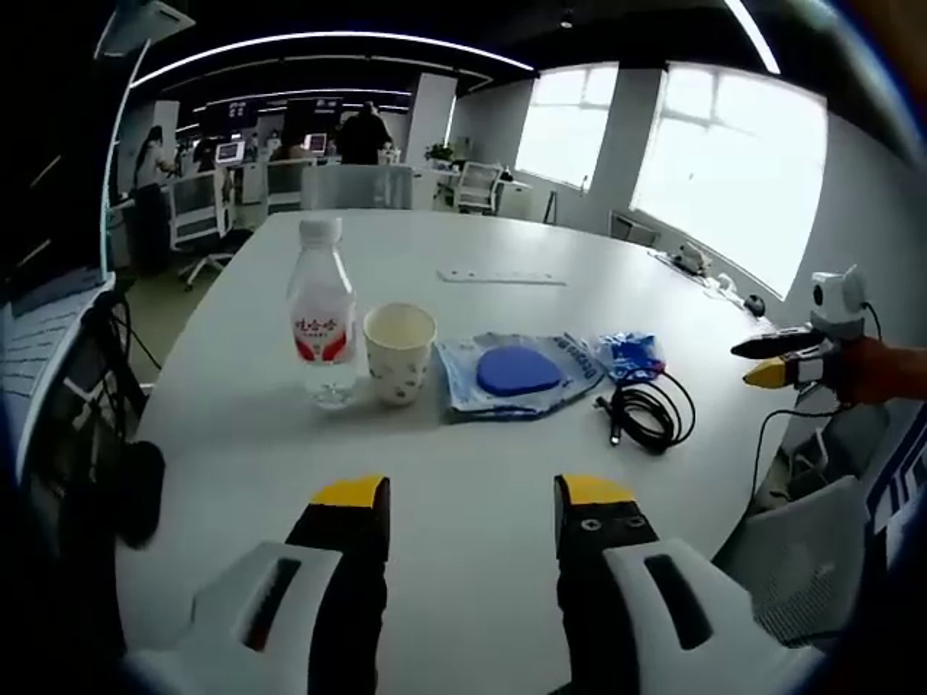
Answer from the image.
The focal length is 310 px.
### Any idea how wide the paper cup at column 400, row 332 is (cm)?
5.2 cm

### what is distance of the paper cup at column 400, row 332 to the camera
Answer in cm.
29.6 cm

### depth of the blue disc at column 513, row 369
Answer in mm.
353 mm

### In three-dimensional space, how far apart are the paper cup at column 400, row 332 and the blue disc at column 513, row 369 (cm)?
13.8 cm

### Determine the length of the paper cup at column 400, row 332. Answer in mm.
96 mm

